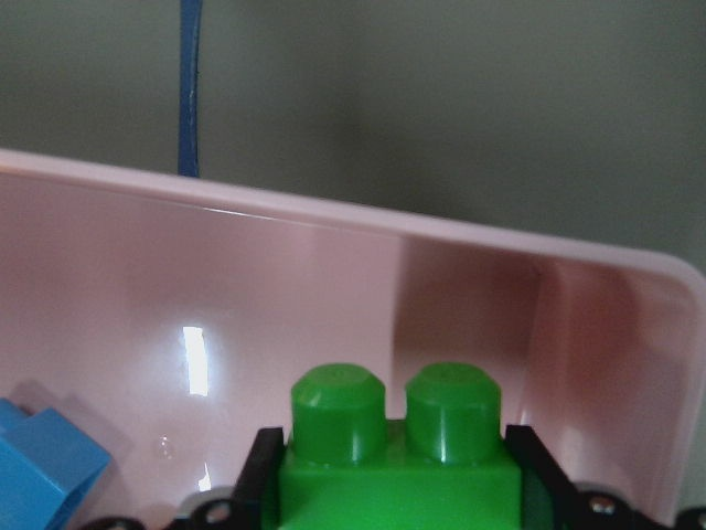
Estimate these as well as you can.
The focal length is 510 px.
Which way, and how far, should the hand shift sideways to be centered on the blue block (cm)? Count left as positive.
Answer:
+14.0
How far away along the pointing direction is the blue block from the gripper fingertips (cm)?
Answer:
5.2
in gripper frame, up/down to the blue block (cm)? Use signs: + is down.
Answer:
+2.9
